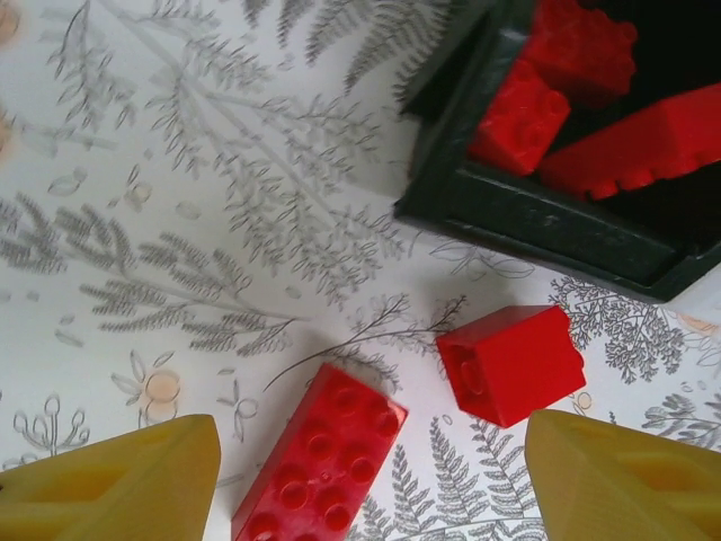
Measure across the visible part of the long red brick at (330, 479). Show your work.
Actual span ≈ 3.4 cm
Edge pixels: (275, 447), (364, 499)
Span in pixels = √((364 - 275)² + (499 - 447)²) = 103 px
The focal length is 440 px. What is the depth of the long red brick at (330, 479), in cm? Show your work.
Distance from the camera = focal length × actual span / span in pixels = 440 × 3.4 / 103 = 14.5 cm
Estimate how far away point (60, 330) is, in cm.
14.2
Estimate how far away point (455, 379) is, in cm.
17.5
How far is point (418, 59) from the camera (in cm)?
18.9
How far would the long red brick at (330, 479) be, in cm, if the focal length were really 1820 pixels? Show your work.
Distance from the camera = focal length × actual span / span in pixels = 1820 × 3.4 / 103 = 60.1 cm
